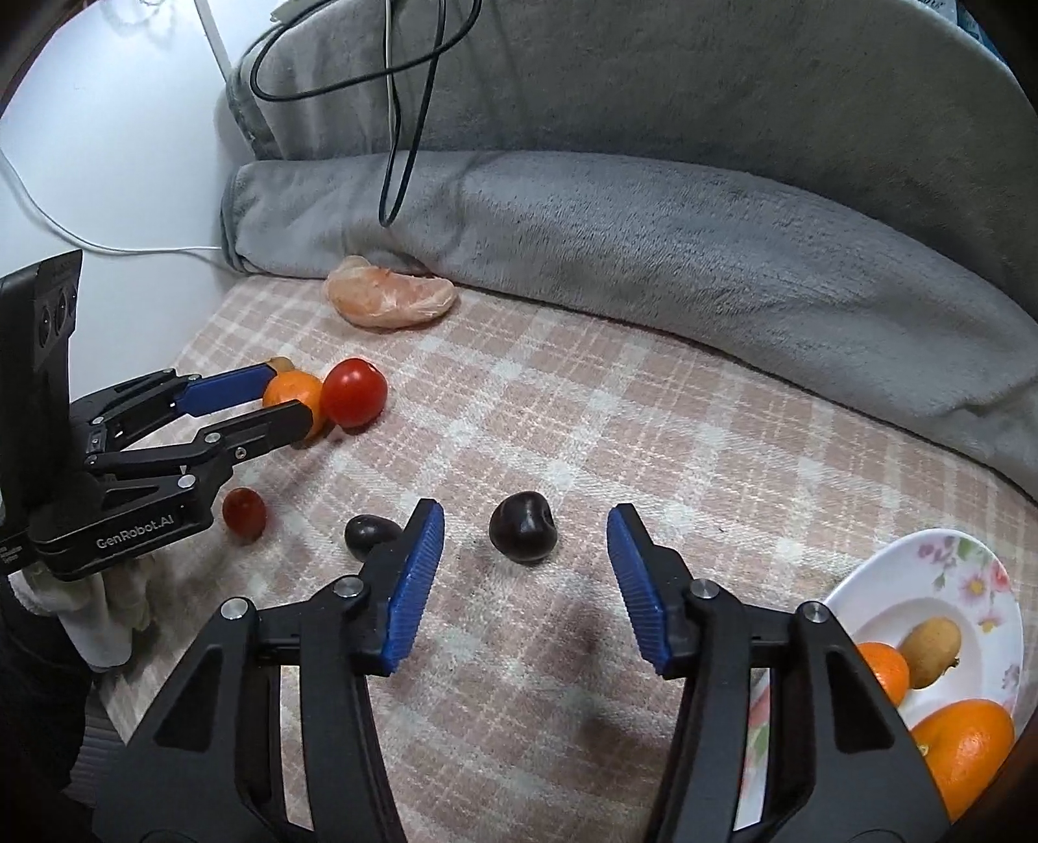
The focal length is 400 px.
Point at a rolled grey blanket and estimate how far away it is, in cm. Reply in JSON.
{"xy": [649, 247], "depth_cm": 15.6}
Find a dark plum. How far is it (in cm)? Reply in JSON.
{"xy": [521, 530], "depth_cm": 13.0}
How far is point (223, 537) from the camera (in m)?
0.162
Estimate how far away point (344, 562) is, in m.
0.150
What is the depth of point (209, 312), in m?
0.308
